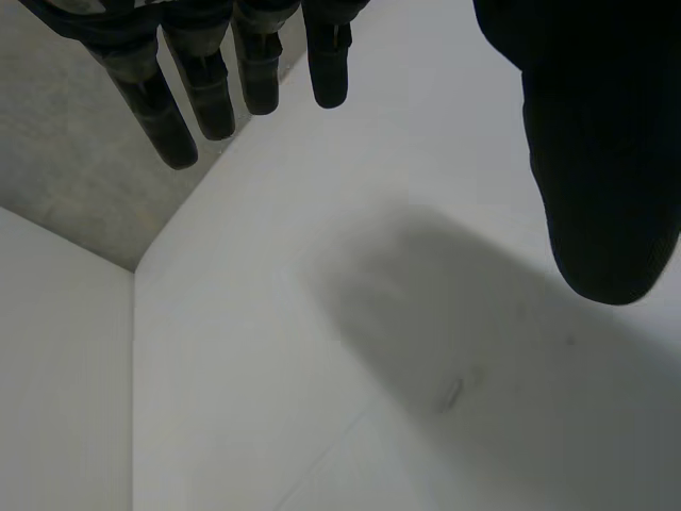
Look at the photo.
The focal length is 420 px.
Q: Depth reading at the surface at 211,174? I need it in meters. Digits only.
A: 0.637
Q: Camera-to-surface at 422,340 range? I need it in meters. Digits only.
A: 0.212
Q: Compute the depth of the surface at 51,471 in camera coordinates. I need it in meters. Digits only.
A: 0.318
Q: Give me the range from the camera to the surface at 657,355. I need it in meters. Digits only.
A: 0.144
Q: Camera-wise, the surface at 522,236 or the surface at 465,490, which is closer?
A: surface at 465,490
